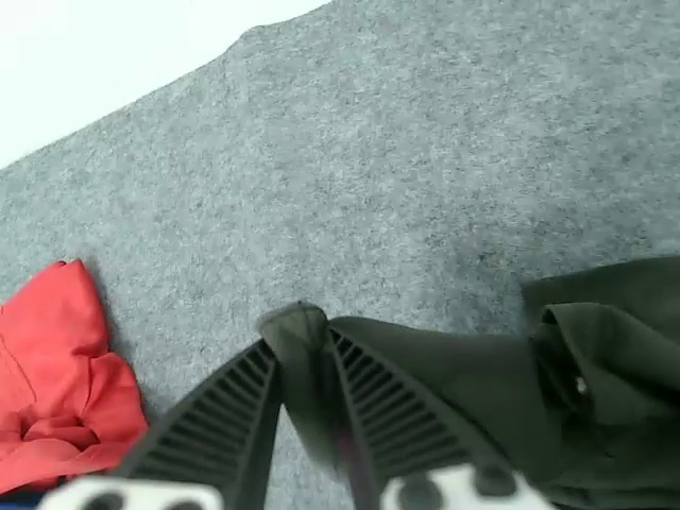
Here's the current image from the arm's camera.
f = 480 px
Query: Who's closer to the camera, the red shirt near (53, 372) or the surface at (16, 73)?
Result: The red shirt near (53, 372).
Query: What's the length of the vector from the red shirt near (53, 372) to the surface at (172, 459)?
Result: 25.9 cm.
Query: Which is closest to the camera between the surface at (90, 273) and the surface at (172, 459)?
Result: The surface at (172, 459).
Query: How far from the camera would you say the surface at (3, 60) is?
Result: 35.7 cm.
